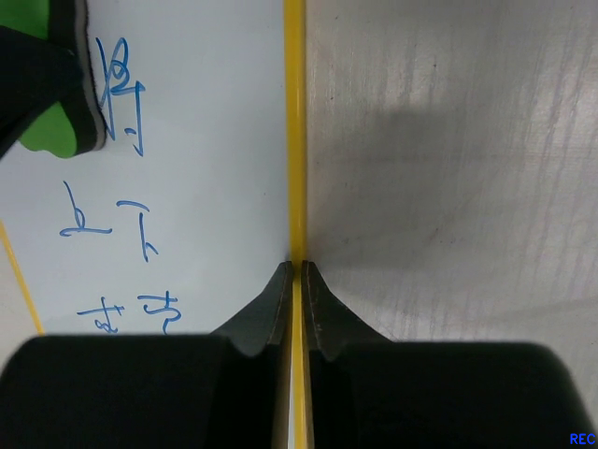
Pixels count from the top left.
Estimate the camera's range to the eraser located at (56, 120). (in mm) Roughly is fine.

The camera is 143 millimetres from the eraser located at (56, 120).

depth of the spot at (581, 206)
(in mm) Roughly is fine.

Depth: 107 millimetres.

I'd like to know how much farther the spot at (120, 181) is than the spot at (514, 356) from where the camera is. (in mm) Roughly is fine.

Close to 146 millimetres.

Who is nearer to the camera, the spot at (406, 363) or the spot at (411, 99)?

Pretty sure it's the spot at (406, 363).

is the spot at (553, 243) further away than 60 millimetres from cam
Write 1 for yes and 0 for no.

1

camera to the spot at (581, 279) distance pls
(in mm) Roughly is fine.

About 114 millimetres from the camera.

